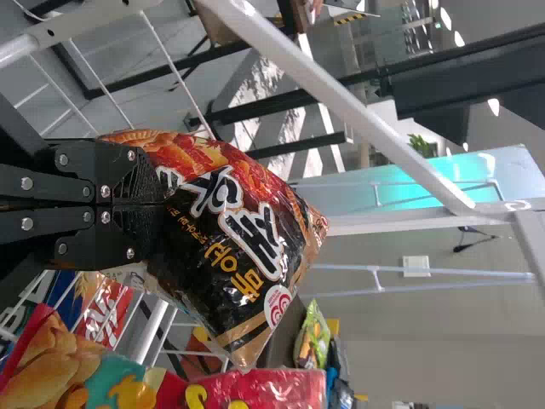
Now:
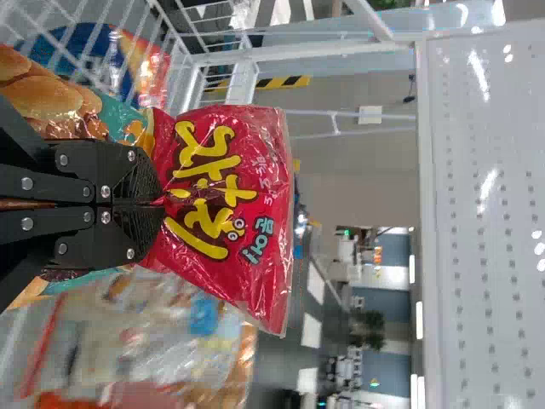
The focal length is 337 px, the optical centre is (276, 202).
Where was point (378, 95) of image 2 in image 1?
[422, 244]
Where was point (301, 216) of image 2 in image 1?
[342, 395]
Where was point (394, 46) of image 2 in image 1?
[477, 218]
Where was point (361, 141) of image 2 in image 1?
[409, 298]
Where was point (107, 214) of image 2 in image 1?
on the gripper
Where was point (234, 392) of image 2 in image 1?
out of view
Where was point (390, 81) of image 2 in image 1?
[433, 229]
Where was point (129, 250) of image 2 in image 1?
on the gripper
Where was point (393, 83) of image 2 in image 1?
[437, 231]
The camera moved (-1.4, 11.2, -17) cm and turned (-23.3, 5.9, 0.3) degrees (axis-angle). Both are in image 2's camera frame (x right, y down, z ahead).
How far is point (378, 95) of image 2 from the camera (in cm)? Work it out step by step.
In image 1: (422, 244)
Lens distortion: small
With the camera's turn undone = (422, 244) rotated by (23.3, -5.9, -0.3) degrees = (386, 104)
Shift in y = 104 - 95 = 9 px, too small to triangulate
Estimated depth ≈ 187.2 cm
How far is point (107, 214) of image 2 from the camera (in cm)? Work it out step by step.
In image 1: it moves with the camera, so can't triangulate
Estimated depth ≈ 12.9 cm
